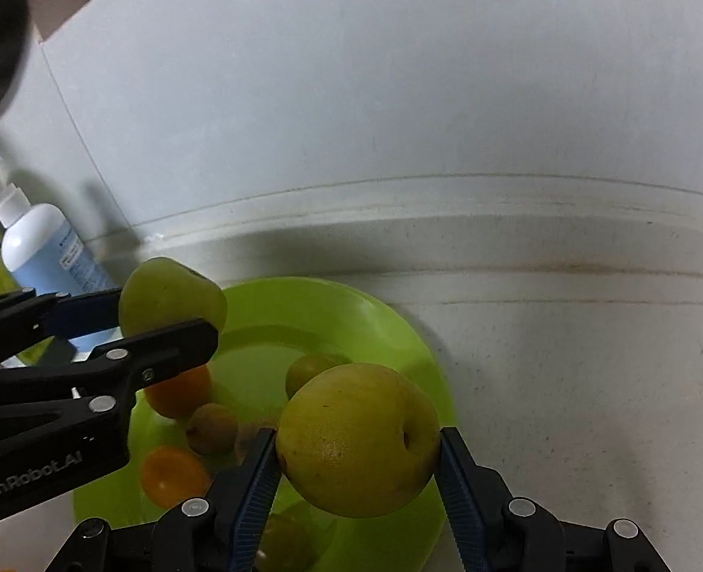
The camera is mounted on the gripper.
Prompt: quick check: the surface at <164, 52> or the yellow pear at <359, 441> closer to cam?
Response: yellow pear at <359, 441>

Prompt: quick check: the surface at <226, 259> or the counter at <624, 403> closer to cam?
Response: counter at <624, 403>

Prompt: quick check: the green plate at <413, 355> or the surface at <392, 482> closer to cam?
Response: surface at <392, 482>

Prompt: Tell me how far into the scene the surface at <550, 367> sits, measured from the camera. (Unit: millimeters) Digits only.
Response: 177

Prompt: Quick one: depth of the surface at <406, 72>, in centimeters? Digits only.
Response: 17.6

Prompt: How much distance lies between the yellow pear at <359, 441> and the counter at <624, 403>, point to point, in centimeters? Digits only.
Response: 15.4

